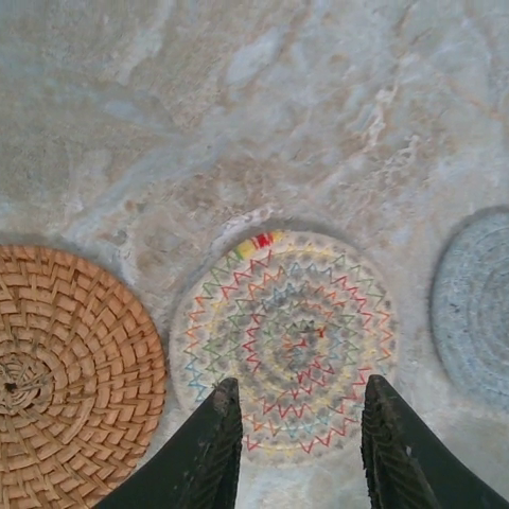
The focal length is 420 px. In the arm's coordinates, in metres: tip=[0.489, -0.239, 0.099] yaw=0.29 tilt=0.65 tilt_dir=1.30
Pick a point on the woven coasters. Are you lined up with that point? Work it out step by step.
Woven coasters: pixel (285, 345)
Going straight down, the gripper lands at: (226, 346)
Error right in the picture ~ 0.027 m
Error up in the picture ~ -0.001 m
Picture right, in the arm's axes = (cos(yaw), sin(yaw)) = (cos(0.29), sin(0.29)) = (0.958, 0.286)
Picture up, in the arm's axes = (-sin(yaw), cos(yaw)) = (-0.286, 0.958)
Move = error right * picture right + error up * picture up = 0.027 * (0.958, 0.286) + (-0.001) * (-0.286, 0.958) = (0.026, 0.007) m
Target = tip + move = (0.489, -0.239) + (0.026, 0.007) = (0.515, -0.232) m
Distance to move = sqrt(0.026**2 + 0.007**2) = 0.027 m
Lined up (within 0.02 m)? 0.027 >= 0.02, so no
